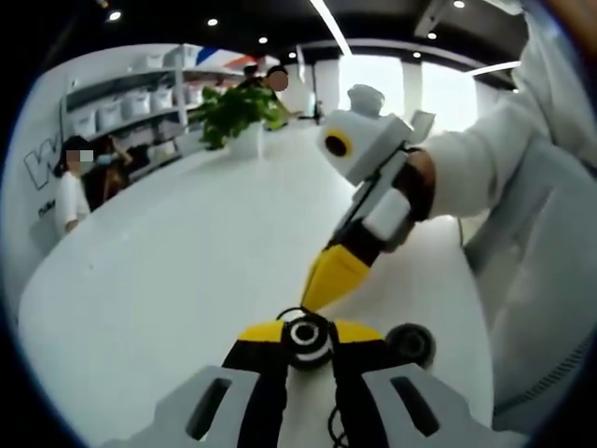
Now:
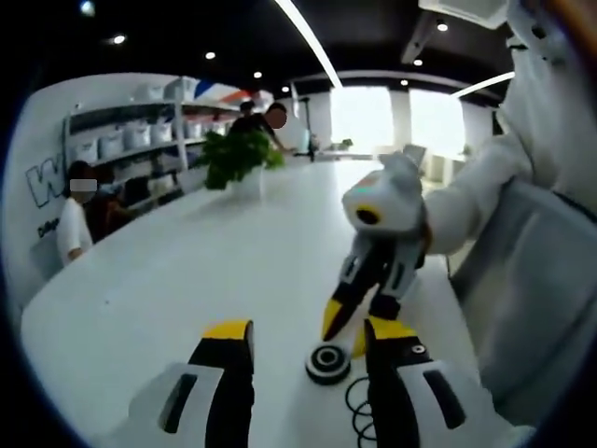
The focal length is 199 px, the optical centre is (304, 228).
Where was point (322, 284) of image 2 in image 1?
[312, 240]
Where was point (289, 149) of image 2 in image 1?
[294, 113]
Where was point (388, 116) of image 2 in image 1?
[399, 86]
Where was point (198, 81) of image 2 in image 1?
[200, 48]
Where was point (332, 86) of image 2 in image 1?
[341, 53]
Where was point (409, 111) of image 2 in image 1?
[421, 83]
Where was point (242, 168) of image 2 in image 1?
[239, 124]
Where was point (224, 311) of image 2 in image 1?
[198, 269]
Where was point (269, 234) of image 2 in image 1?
[261, 188]
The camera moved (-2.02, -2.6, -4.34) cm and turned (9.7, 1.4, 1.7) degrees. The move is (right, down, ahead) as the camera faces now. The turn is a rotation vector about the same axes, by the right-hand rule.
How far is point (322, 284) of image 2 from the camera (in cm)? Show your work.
In image 1: (312, 240)
Lens distortion: small
Corrected for the turn = (312, 240) rotated by (-9.7, -1.4, -1.7) degrees = (308, 274)
Disparity in x = 308 - 322 = -14 px
Pixels from centre = 308 - 304 = 4 px
Depth = (focal length × move right - pixels from centre × move ahead) / disparity = (199 × (-2.02) - 4 × (-4.34)) / (-14) = (-401.98 - (-17.36)) / (-14) = -384.62 / (-14) = 27.5 cm
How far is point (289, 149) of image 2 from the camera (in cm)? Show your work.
In image 1: (294, 113)
Lens distortion: too large to triangulate
Depth by eye ≈ 200.7 cm
